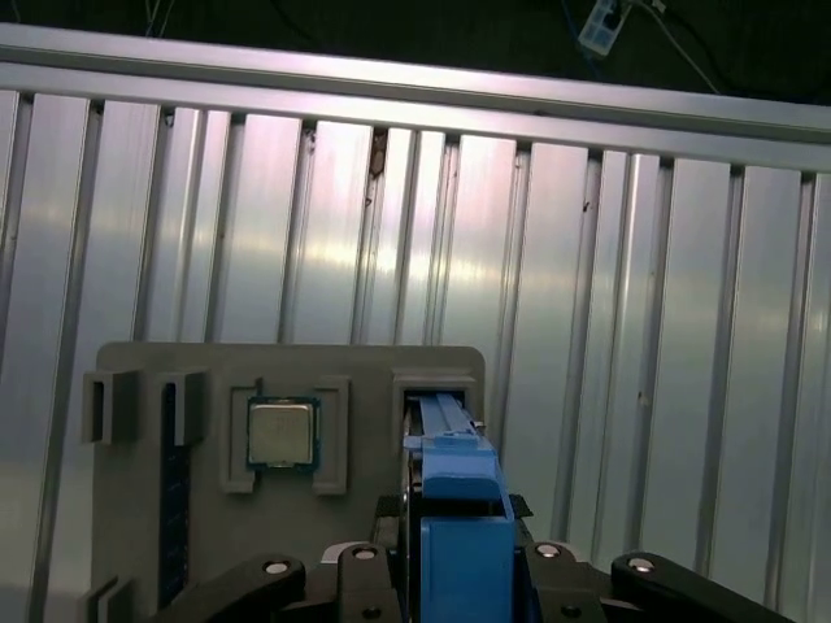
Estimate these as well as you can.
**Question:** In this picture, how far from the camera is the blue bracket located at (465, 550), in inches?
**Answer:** about 4.6 in

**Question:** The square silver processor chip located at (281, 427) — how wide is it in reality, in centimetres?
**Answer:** about 3.3 cm

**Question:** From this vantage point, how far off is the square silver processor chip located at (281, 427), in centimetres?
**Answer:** about 25.9 cm

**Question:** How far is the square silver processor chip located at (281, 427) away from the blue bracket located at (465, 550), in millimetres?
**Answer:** about 162 mm

